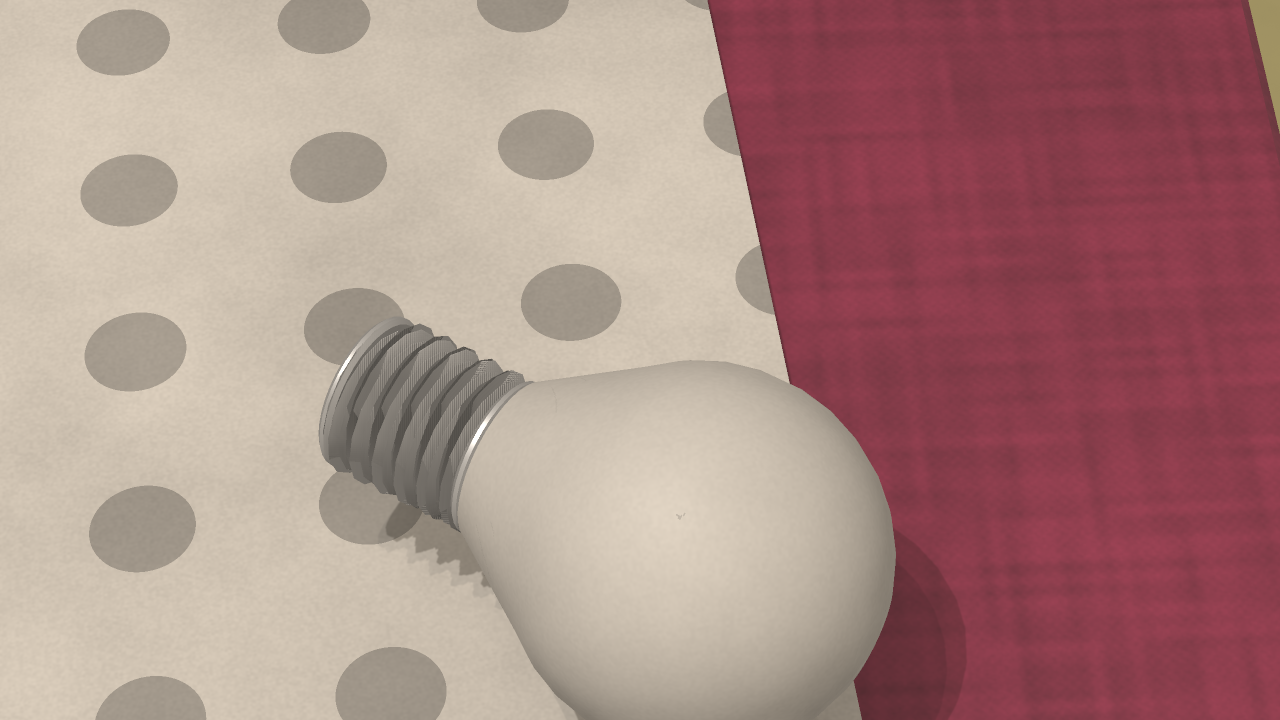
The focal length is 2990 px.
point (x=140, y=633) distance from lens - 18.2 inches
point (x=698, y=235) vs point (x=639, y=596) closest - Point (x=639, y=596)
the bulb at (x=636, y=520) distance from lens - 16.0 inches
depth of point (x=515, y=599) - 16.7 inches
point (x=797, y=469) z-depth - 16.2 inches
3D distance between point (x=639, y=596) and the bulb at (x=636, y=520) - 0.4 inches
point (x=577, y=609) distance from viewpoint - 16.2 inches
